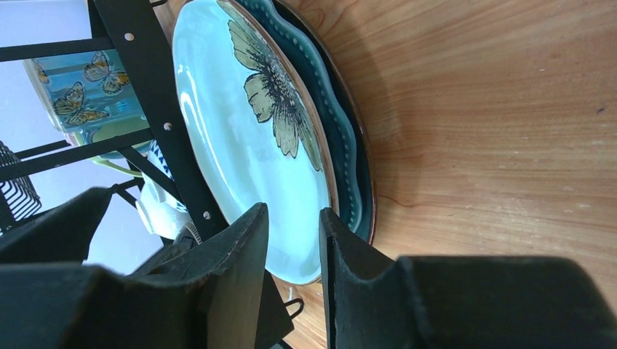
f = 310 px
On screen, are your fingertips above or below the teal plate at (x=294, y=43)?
below
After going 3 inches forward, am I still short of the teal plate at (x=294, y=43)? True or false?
false
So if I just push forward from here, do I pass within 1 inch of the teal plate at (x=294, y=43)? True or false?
false
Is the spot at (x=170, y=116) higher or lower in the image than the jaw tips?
higher
